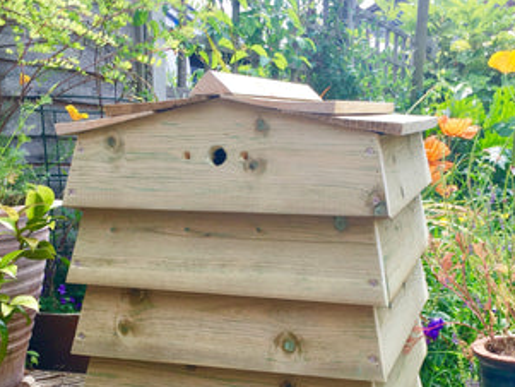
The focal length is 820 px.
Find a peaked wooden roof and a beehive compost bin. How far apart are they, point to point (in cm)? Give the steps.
Peaked wooden roof: at (266, 101), depth: about 126.6 cm
Beehive compost bin: at (250, 302), depth: about 135.5 cm
Difference in the image plane: about 31.2 cm
Depth difference = 135.5 - 126.6 = 8.9 cm
Distance = sqrt(difference in the image plane^2 + depth difference^2) = sqrt(31.2^2 + 8.9^2) = 32.4 cm
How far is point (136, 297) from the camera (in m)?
1.42
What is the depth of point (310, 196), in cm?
126.6
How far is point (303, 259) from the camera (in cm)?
130.2
